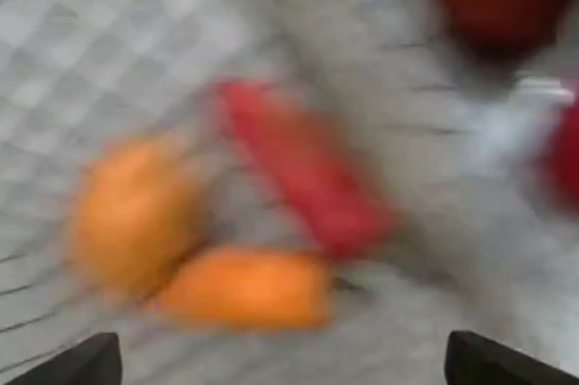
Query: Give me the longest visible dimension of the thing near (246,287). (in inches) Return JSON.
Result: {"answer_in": 3.3}
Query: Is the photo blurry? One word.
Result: Yes
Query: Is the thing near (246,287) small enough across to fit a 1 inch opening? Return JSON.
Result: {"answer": false}
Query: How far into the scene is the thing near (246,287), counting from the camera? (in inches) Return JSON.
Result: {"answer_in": 10.0}
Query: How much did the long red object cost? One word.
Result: Unknown
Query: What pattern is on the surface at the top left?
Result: It has a pale grey and white checkered pattern.
